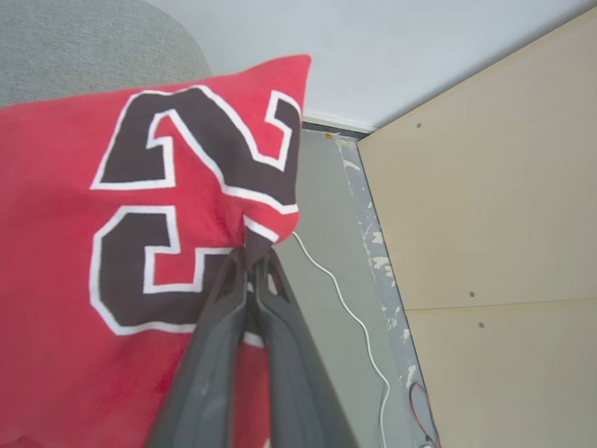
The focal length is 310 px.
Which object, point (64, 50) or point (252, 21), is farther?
point (252, 21)

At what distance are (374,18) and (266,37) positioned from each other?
19.2cm

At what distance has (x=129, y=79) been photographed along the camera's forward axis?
0.269 m

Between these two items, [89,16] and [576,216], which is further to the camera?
[576,216]

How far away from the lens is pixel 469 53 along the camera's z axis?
74.1cm

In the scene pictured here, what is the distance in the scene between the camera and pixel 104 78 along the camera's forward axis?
25.0 centimetres

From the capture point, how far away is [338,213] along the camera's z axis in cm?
85.9

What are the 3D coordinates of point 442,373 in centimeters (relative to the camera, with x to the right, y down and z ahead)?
(36.0, 37.5, 77.2)

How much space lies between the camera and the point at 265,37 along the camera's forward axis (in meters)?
0.532

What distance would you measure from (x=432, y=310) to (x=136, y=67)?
2.672ft

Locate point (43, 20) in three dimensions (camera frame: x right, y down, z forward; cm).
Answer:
(-20.8, -16.9, 23.1)

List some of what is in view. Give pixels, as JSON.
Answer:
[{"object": "floor", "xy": [324, 205]}, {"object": "white cable", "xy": [354, 317]}, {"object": "garment", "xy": [18, 274]}]

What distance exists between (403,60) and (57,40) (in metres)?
0.657

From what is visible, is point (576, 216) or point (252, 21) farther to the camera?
point (576, 216)

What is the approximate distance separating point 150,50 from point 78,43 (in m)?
0.070

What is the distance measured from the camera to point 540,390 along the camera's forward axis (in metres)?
0.624

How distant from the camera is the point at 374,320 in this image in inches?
31.35

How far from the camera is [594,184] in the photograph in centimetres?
57.6
